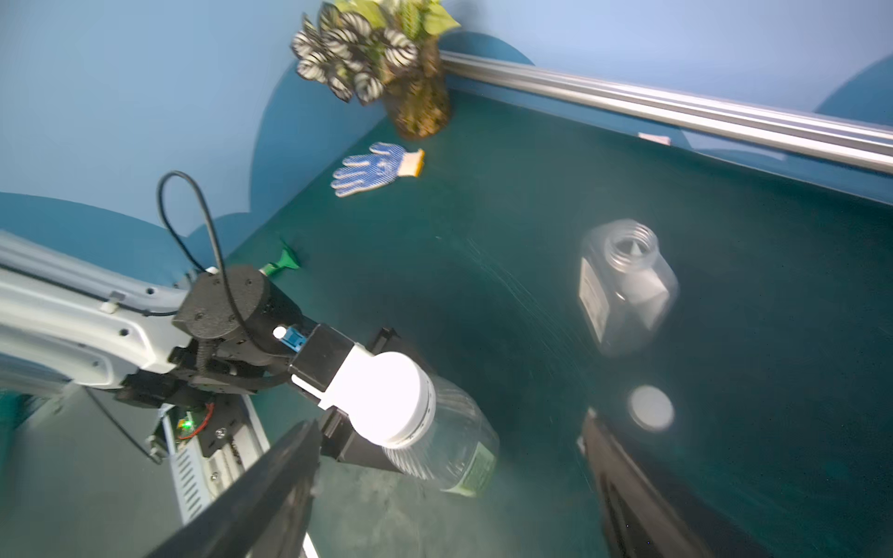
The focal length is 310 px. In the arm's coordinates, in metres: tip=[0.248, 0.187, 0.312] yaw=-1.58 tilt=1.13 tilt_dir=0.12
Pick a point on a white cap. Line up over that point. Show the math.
White cap: pixel (391, 401)
Where the gripper would land: (527, 494)
Error right in the picture ≈ -0.042 m
Error up in the picture ≈ 0.024 m
Picture right, in the arm's axes = (cos(yaw), sin(yaw)) = (cos(-1.58), sin(-1.58)) = (-0.009, -1.000)
Picture up, in the arm's axes = (-sin(yaw), cos(yaw)) = (1.000, -0.009)
Move = error right × picture right + error up × picture up = -0.042 × (-0.009, -1.000) + 0.024 × (1.000, -0.009) = (0.024, 0.042) m
New position = tip + move = (0.248, 0.187) + (0.024, 0.042) = (0.272, 0.229) m
Distance to move = √(0.024² + 0.042²) = 0.048 m
Already lined up (within 0.02 m)? 0.048 ≥ 0.02, so no
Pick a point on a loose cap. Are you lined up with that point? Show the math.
Loose cap: pixel (651, 408)
Where the gripper would land: (527, 494)
Error right in the picture ≈ 0.138 m
Error up in the picture ≈ 0.069 m
Picture right, in the arm's axes = (cos(yaw), sin(yaw)) = (cos(-1.58), sin(-1.58)) = (-0.009, -1.000)
Picture up, in the arm's axes = (-sin(yaw), cos(yaw)) = (1.000, -0.009)
Move = error right × picture right + error up × picture up = 0.138 × (-0.009, -1.000) + 0.069 × (1.000, -0.009) = (0.068, -0.139) m
New position = tip + move = (0.248, 0.187) + (0.068, -0.139) = (0.316, 0.048) m
Distance to move = √(0.068² + (-0.139)²) = 0.155 m
Lined up (within 0.02 m)? 0.155 ≥ 0.02, so no
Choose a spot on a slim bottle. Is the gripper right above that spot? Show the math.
Slim bottle: pixel (459, 454)
Where the gripper would land: (527, 494)
Error right in the picture ≈ -0.025 m
Error up in the picture ≈ 0.011 m
Picture right, in the arm's axes = (cos(yaw), sin(yaw)) = (cos(-1.58), sin(-1.58)) = (-0.009, -1.000)
Picture up, in the arm's axes = (-sin(yaw), cos(yaw)) = (1.000, -0.009)
Move = error right × picture right + error up × picture up = -0.025 × (-0.009, -1.000) + 0.011 × (1.000, -0.009) = (0.011, 0.025) m
New position = tip + move = (0.248, 0.187) + (0.011, 0.025) = (0.259, 0.212) m
Distance to move = √(0.011² + 0.025²) = 0.027 m
Lined up (within 0.02 m)? 0.027 ≥ 0.02, so no
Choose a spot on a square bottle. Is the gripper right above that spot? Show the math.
Square bottle: pixel (626, 285)
Where the gripper would land: (527, 494)
Error right in the picture ≈ 0.111 m
Error up in the picture ≈ 0.133 m
Picture right, in the arm's axes = (cos(yaw), sin(yaw)) = (cos(-1.58), sin(-1.58)) = (-0.009, -1.000)
Picture up, in the arm's axes = (-sin(yaw), cos(yaw)) = (1.000, -0.009)
Move = error right × picture right + error up × picture up = 0.111 × (-0.009, -1.000) + 0.133 × (1.000, -0.009) = (0.132, -0.112) m
New position = tip + move = (0.248, 0.187) + (0.132, -0.112) = (0.380, 0.075) m
Distance to move = √(0.132² + (-0.112)²) = 0.173 m
Lined up (within 0.02 m)? 0.173 ≥ 0.02, so no
